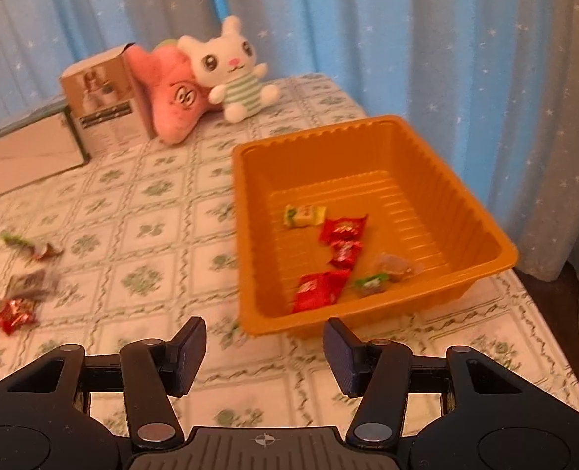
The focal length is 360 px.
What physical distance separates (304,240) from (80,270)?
0.28 metres

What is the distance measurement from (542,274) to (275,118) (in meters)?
1.10

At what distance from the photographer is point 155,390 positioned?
6.9cm

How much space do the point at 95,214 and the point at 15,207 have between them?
9.90 inches

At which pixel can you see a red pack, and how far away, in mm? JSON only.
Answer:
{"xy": [320, 289], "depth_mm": 304}

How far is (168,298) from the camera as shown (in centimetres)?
35.7

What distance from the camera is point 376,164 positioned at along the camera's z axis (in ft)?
1.50

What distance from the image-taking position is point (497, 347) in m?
0.26

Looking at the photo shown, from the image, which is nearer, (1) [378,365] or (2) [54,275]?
(1) [378,365]

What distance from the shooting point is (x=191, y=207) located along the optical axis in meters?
0.46

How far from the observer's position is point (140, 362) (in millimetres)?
80

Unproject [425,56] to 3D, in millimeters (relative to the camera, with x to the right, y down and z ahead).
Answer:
(329, -423, 767)

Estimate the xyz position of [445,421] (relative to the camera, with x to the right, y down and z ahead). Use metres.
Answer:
(0.029, 0.034, 0.058)

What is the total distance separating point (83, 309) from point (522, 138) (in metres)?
1.13

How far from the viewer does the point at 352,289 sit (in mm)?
329

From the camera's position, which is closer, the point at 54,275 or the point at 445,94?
the point at 54,275

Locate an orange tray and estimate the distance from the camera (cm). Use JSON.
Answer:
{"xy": [508, 249], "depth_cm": 24.9}

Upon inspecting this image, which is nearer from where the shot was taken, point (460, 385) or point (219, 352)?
point (460, 385)

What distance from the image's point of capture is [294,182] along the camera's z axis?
0.46 metres
